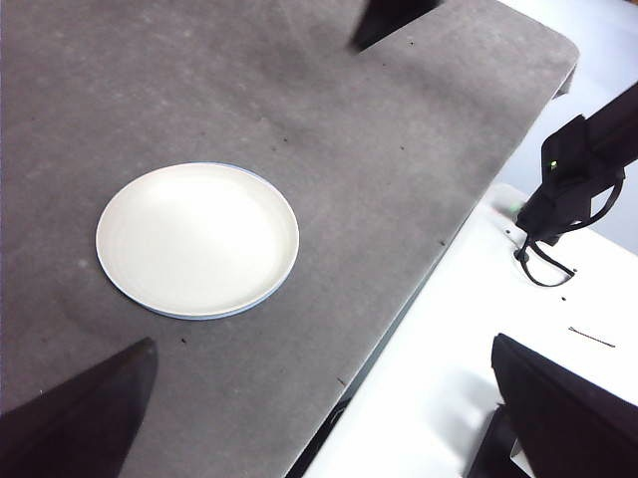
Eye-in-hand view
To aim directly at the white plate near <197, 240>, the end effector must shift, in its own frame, down.
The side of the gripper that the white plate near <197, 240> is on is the left.
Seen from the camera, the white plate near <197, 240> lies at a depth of 19.8 inches.
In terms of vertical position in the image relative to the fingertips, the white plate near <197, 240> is further up.
